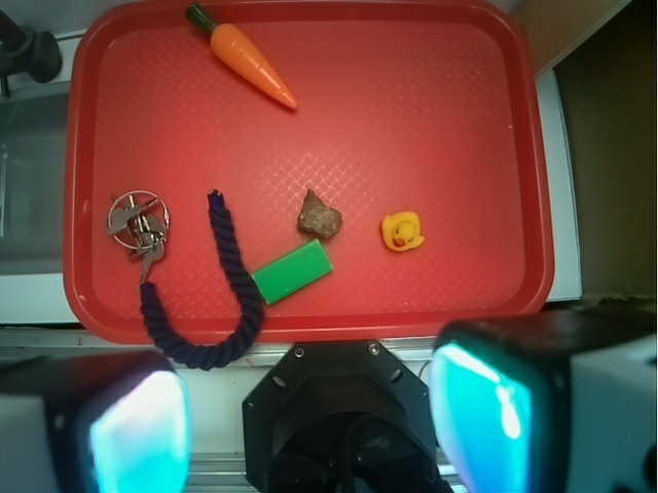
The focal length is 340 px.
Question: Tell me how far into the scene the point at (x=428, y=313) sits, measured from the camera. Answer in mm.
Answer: Roughly 292 millimetres

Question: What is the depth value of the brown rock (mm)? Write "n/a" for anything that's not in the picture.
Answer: Roughly 283 millimetres

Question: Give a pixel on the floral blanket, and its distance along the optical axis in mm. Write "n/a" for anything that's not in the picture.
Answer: n/a

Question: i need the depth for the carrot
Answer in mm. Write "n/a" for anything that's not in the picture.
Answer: Roughly 285 millimetres

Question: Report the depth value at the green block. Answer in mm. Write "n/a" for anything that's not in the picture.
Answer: Roughly 283 millimetres

